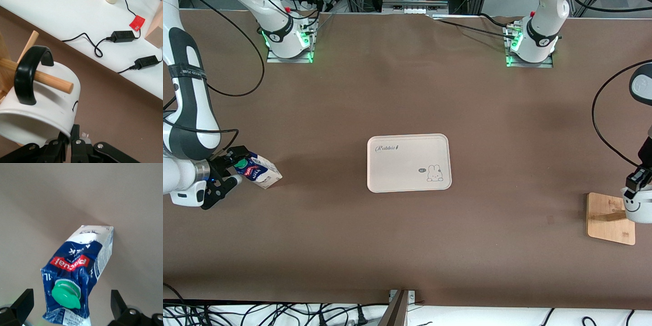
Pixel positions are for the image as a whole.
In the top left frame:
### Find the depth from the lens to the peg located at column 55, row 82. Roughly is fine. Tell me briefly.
Maybe 105 millimeters.

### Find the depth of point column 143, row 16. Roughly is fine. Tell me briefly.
Maybe 744 millimeters.

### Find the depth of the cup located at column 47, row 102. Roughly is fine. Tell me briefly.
Maybe 127 millimeters.

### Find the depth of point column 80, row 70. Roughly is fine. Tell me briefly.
Maybe 500 millimeters.

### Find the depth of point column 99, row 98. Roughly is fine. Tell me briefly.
Maybe 480 millimeters.

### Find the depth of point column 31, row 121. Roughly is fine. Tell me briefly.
Maybe 184 millimeters.

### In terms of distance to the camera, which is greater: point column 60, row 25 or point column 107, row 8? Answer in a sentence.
I think point column 107, row 8.

